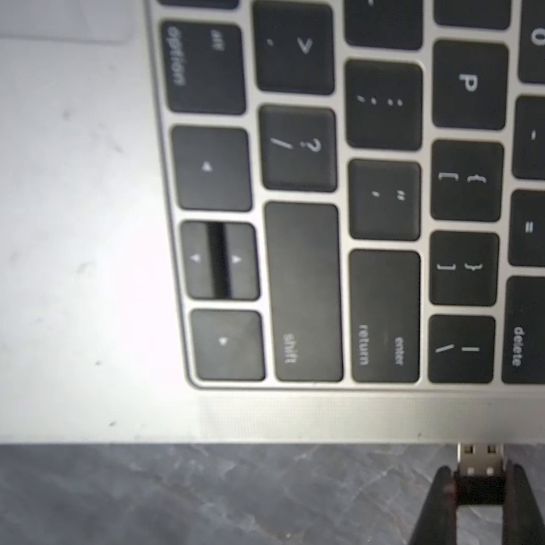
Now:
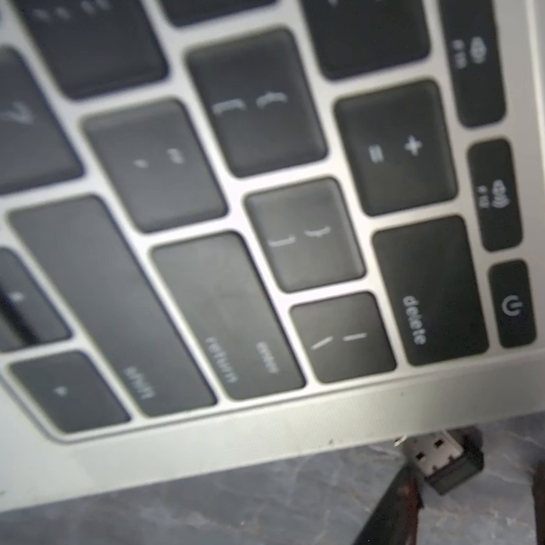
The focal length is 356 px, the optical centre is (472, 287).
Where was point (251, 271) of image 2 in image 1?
[415, 282]
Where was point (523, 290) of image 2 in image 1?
out of view
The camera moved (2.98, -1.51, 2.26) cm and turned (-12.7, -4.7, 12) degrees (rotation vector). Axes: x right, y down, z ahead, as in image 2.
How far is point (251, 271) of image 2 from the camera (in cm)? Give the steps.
Same point in image 1: (415, 282)
Lens distortion: small
Corrected for the turn = (415, 282) rotated by (12.7, 4.7, -12) degrees = (435, 212)
Parallax in x = 435 - 251 = 184 px
Pixels from centre = 435 - 472 = -37 px
Depth = (focal length * move right - pixels from centre * move ahead) / parallax = (356 * 2.98 - (-37) * 2.26) / 184 = (1060.88 - (-83.62)) / 184 = 1144.5 / 184 = 6.2 cm
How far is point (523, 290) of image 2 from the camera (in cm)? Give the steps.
Same point in image 1: out of view, so can't triangulate
Estimated depth: about 6.5 cm
